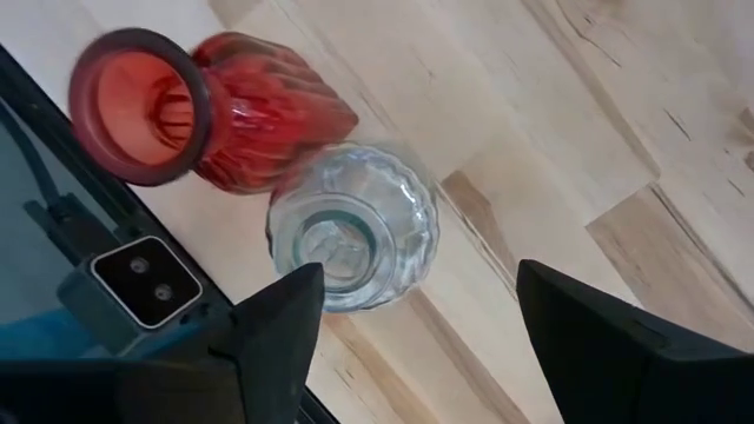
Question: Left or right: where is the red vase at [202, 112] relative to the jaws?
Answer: Left, I think.

